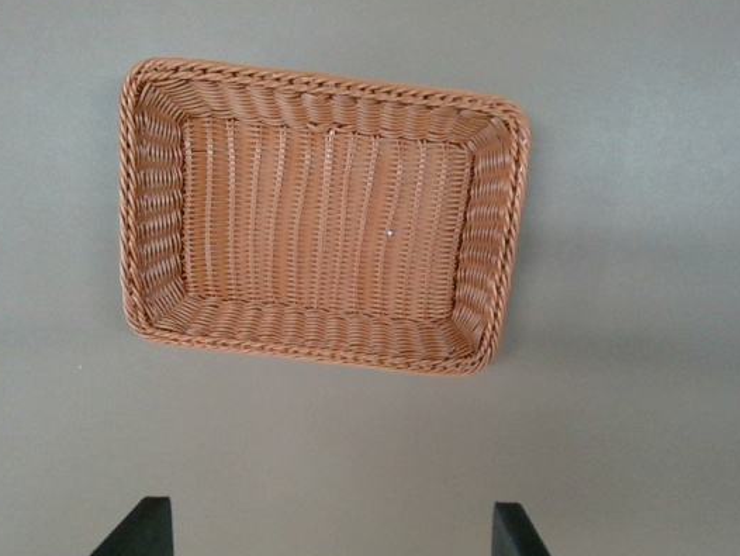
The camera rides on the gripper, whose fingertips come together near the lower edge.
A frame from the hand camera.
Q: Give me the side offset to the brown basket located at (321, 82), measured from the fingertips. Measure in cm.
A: To line the gripper up with the brown basket located at (321, 82), it needs to move 3 cm to the left.
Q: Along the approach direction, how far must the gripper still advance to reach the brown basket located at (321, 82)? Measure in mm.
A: Only counting the approach direction, the brown basket located at (321, 82) is forward of the fingertip plane by 304 mm.
